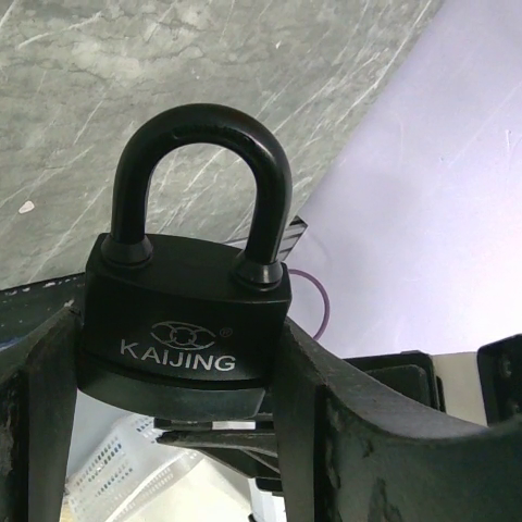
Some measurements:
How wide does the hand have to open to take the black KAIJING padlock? My estimate is 5.1cm.
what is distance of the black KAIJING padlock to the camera Depth: 11.7cm.
